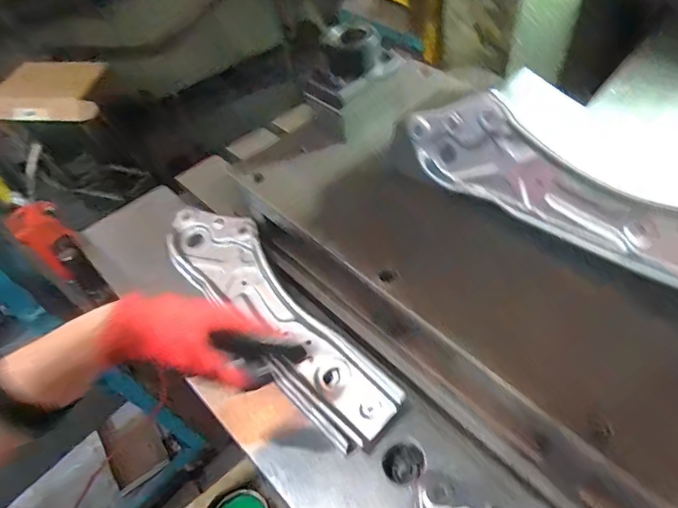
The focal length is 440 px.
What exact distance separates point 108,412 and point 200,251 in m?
0.65

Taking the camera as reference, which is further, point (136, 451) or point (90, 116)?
point (90, 116)

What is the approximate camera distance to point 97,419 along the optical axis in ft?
3.57

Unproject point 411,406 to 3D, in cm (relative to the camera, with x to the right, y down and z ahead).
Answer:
(8.8, 18.1, 51.4)

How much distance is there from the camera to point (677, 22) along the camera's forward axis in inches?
36.69

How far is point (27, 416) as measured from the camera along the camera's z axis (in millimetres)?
373

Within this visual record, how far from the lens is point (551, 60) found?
102.8cm

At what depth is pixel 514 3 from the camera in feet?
2.76

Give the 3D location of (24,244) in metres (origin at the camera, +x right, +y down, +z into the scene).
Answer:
(-0.470, -0.015, 0.724)

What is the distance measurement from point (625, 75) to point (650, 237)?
0.93m

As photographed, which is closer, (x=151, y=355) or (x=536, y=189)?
(x=151, y=355)

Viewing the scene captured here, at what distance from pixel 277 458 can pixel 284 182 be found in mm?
363

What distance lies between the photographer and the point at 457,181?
50.3 cm

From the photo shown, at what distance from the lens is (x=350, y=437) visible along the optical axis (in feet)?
1.54

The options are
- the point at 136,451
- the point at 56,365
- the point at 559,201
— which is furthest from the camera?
the point at 136,451

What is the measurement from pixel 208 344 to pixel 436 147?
1.079ft

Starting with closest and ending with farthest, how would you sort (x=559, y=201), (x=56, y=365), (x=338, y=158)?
(x=56, y=365), (x=559, y=201), (x=338, y=158)

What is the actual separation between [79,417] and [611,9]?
1566mm

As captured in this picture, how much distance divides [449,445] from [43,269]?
2.275 feet

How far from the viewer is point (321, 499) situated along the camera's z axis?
1.591 ft

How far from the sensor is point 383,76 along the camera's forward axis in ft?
2.07

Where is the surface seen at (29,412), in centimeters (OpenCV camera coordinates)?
(-23.8, 12.3, 37.3)
